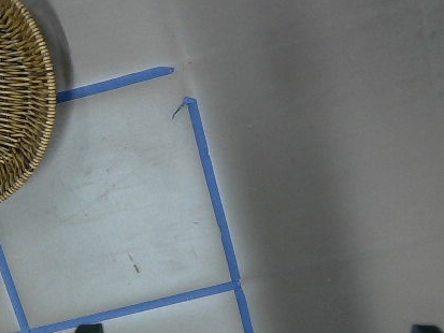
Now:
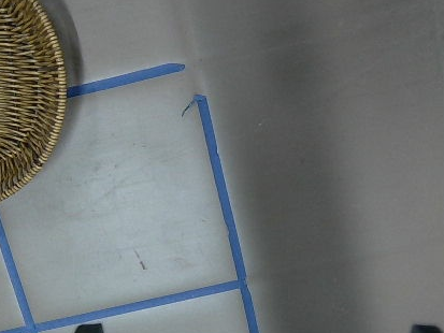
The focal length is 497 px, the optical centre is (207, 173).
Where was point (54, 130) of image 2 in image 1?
[44, 135]
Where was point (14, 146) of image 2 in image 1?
[5, 152]
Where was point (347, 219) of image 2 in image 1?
[340, 219]
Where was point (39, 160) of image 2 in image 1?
[30, 165]
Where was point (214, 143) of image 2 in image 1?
[205, 145]
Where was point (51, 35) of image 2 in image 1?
[39, 41]
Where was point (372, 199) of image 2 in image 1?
[364, 198]
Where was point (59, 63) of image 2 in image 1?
[48, 69]
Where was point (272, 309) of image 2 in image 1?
[267, 310]
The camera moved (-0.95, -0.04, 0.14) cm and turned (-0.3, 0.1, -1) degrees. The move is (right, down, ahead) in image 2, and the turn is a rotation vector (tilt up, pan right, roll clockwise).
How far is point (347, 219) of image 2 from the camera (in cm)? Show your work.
Match in image 1: (340, 219)
Lens distortion: small
Without the rotation = (340, 219) rotated by (0.3, -0.1, 1) degrees = (338, 219)
Disparity in x = 338 - 347 = -9 px, too small to triangulate
Estimated depth ≈ 51.4 cm
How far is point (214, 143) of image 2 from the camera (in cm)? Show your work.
Match in image 1: (205, 145)
Lens distortion: small
Without the rotation = (205, 145) rotated by (0.3, -0.1, 1) degrees = (205, 142)
Disparity in x = 205 - 214 = -9 px, too small to triangulate
Estimated depth ≈ 49.8 cm
